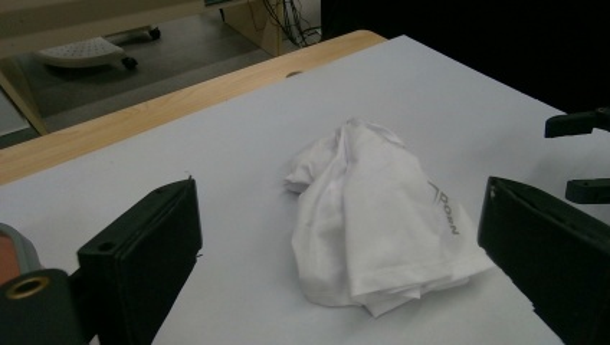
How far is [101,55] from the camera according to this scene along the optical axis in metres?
1.504

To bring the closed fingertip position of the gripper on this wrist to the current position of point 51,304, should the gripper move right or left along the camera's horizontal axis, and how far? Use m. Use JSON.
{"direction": "left", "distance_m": 0.053}

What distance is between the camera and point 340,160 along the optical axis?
0.294 meters

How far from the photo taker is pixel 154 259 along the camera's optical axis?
7.0cm

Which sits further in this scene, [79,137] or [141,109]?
[141,109]

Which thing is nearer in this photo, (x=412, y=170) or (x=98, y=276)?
(x=98, y=276)

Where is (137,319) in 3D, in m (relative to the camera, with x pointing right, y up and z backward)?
(-0.035, -0.030, -0.064)

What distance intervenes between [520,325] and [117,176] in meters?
0.419

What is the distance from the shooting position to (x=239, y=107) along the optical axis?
0.444 metres

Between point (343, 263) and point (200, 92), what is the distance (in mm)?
373

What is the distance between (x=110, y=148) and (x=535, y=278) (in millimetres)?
424

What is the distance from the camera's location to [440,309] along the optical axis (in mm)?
265

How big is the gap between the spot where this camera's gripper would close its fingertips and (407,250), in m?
0.156

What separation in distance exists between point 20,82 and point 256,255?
5.365 feet

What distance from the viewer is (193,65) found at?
1.672 m

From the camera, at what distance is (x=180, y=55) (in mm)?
1735

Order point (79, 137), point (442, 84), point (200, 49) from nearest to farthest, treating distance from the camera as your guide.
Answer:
point (79, 137) → point (442, 84) → point (200, 49)

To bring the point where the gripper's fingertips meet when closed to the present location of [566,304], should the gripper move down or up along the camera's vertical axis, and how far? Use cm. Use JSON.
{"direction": "down", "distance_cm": 2.1}

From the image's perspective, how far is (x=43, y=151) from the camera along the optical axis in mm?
393

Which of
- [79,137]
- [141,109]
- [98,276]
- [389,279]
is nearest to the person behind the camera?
[98,276]

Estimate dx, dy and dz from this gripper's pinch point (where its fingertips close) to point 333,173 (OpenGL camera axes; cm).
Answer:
(1.6, 0.7, -17.4)

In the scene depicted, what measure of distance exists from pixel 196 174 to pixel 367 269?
0.727 ft

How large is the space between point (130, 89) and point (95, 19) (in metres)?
0.401

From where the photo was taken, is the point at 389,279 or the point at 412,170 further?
the point at 412,170

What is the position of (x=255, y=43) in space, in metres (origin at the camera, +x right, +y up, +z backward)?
(-0.299, 0.773, -1.864)

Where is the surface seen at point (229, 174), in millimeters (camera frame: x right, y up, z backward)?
(-87, -2, -358)

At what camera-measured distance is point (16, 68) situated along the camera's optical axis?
1.424 meters
